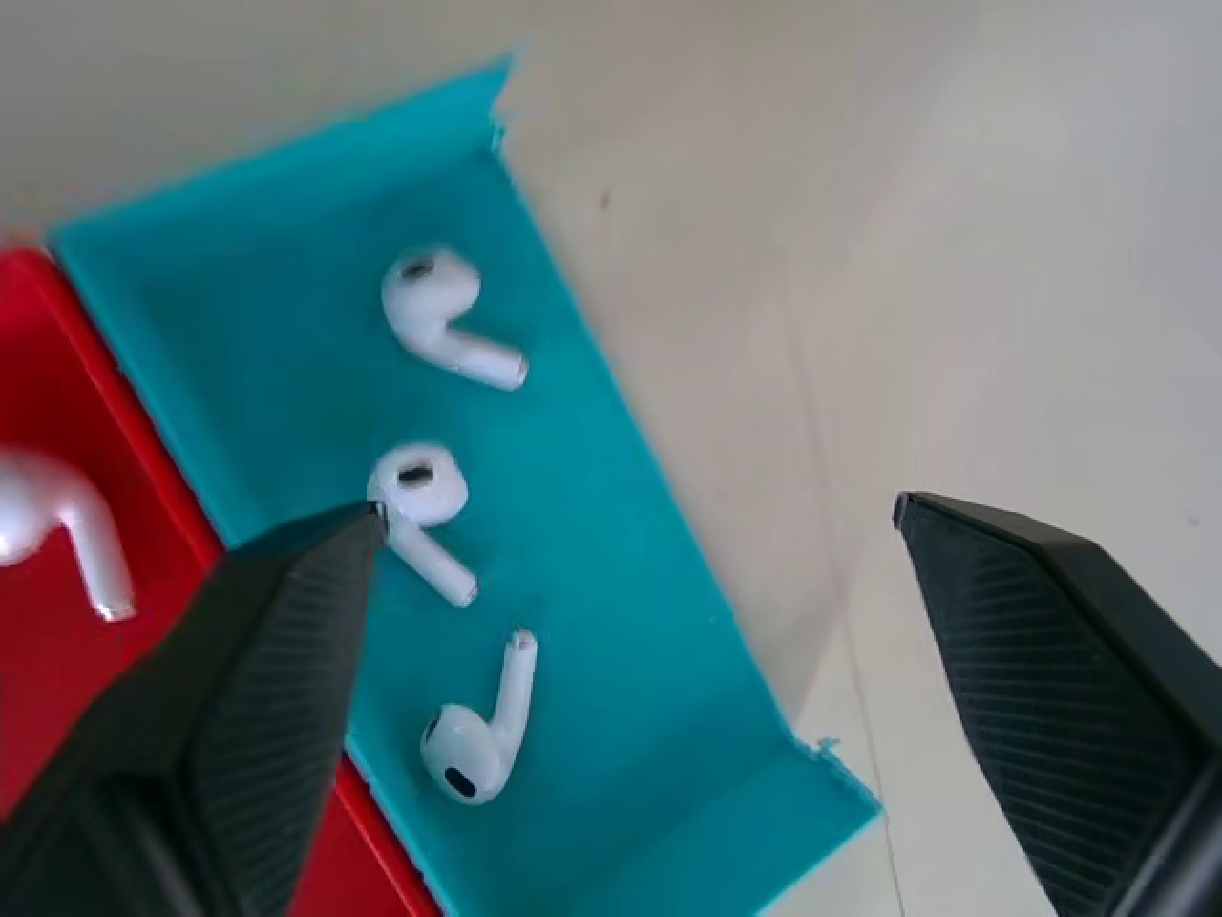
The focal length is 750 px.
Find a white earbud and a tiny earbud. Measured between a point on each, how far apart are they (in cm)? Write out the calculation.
White earbud: pixel (430, 287), depth ≈ 16.2 cm
Tiny earbud: pixel (417, 486), depth ≈ 16.2 cm
Gap across the image ≈ 4.3 cm
Depth gap = 16.2 - 16.2 = 0.0 cm
Total distance = √(gap across the image² + depth gap²) = √(4.3² + 0.0²) = 4.3 cm
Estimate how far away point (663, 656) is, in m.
0.196
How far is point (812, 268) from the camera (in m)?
0.209
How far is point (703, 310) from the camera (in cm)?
19.9
